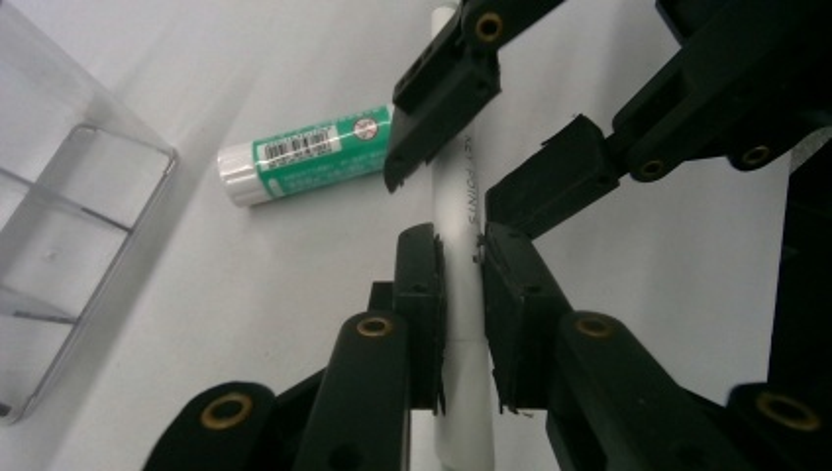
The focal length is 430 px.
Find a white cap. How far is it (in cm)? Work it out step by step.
Position in the image: (240, 175)
Edge pixels: (230, 148), (253, 204)
Span in the image = √((253 − 230)² + (204 − 148)²) = 61 px
Real span ≈ 2.4 cm
Depth = focal length × real span ÷ span in the image = 430 × 2.4 ÷ 61 = 16.9 cm
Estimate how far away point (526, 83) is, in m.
0.202
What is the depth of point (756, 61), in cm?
8.5
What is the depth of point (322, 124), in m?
0.172
